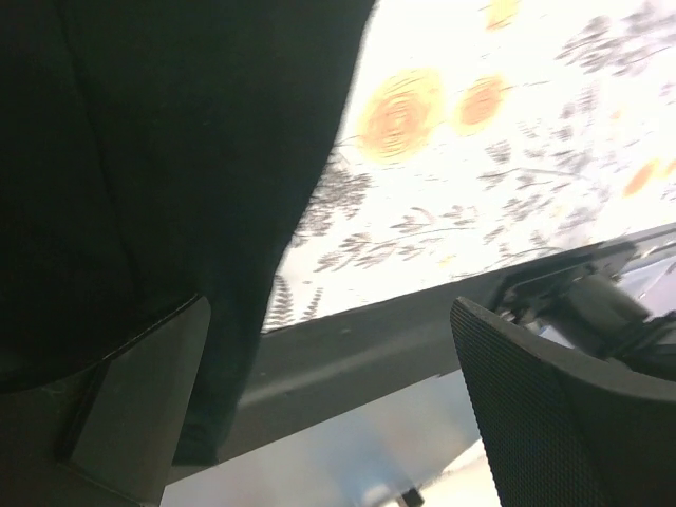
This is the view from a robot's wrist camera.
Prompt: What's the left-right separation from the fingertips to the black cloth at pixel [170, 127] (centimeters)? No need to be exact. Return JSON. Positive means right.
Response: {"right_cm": -4}

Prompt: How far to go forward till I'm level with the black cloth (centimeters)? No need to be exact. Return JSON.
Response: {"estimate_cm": 2}

